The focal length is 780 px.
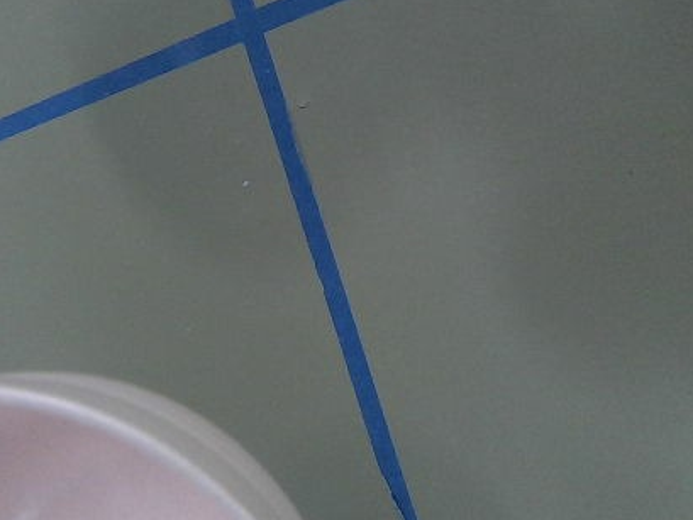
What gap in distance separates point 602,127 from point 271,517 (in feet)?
0.623

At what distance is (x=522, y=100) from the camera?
11.53 inches

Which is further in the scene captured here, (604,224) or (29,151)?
(29,151)

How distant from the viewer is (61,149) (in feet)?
1.207

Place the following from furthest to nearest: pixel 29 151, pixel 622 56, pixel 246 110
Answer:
pixel 29 151 > pixel 246 110 > pixel 622 56

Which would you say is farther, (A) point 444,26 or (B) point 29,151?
(B) point 29,151

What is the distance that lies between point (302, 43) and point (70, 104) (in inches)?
4.82

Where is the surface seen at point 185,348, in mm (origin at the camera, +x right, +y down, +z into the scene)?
(-78, 43, 373)

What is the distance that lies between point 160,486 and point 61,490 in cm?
2.6

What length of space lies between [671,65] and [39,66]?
0.271 metres

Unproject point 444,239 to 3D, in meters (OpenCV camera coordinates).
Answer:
(0.039, -0.008, 0.317)

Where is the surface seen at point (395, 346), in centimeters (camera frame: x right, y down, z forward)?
(2.0, 3.6, 33.6)

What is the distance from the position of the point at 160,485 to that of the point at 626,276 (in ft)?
0.623

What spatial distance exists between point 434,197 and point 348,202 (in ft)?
0.119

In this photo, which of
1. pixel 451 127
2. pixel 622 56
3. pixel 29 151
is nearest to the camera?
pixel 622 56

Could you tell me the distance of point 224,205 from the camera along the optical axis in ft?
1.136

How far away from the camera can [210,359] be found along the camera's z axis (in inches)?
14.57

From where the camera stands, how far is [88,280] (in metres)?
0.383

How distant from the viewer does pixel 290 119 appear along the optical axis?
12.78 inches

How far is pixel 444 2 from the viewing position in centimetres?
29.2

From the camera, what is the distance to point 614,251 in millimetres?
297

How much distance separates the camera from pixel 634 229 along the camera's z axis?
0.962 ft

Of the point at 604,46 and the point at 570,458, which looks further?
the point at 570,458
